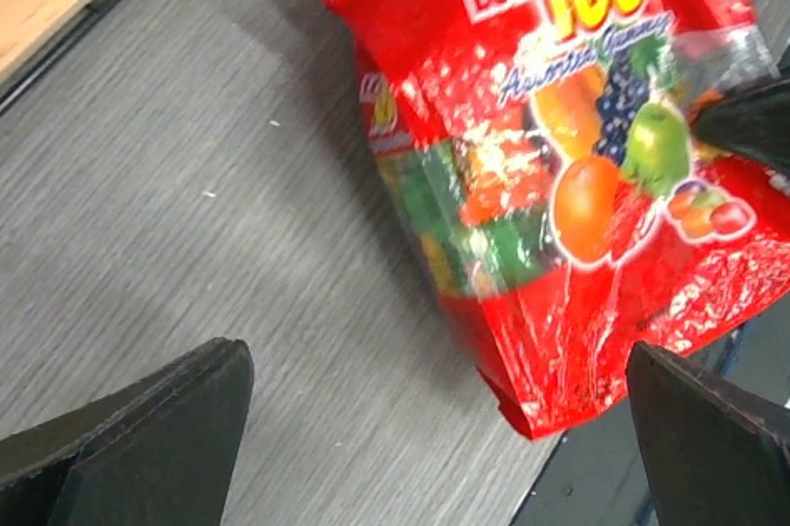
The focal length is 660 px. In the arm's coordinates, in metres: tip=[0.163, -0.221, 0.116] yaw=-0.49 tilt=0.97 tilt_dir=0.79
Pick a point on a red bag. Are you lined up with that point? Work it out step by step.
Red bag: pixel (541, 15)
Going straight down, the gripper lands at: (334, 333)
Error right in the picture ≈ 0.044 m
Error up in the picture ≈ 0.096 m
Picture right, in the arm's axes = (cos(yaw), sin(yaw)) = (cos(-0.49), sin(-0.49)) = (0.882, -0.471)
Picture up, in the arm's axes = (-sin(yaw), cos(yaw)) = (0.471, 0.882)
Move = error right · picture right + error up · picture up = 0.044 · (0.882, -0.471) + 0.096 · (0.471, 0.882) = (0.084, 0.064) m
New position = tip + move = (0.163, -0.221) + (0.084, 0.064) = (0.247, -0.157) m
Distance to move = √(0.084² + 0.064²) = 0.106 m
Lined up (within 0.02 m)? 0.106 ≥ 0.02, so no
